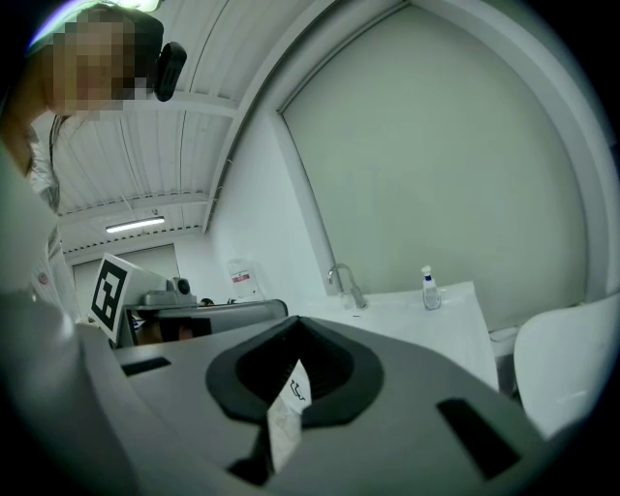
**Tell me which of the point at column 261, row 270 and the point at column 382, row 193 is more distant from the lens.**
That would be the point at column 261, row 270.

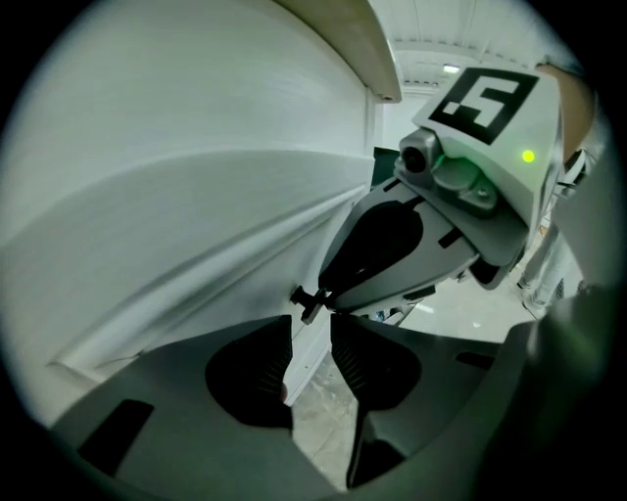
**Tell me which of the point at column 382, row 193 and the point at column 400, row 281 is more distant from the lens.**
That would be the point at column 382, row 193.

